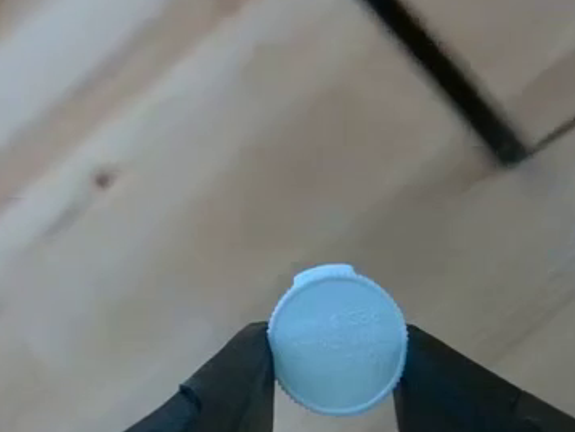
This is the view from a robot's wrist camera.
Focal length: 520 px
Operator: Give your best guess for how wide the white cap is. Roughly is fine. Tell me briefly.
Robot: Approximately 26mm.
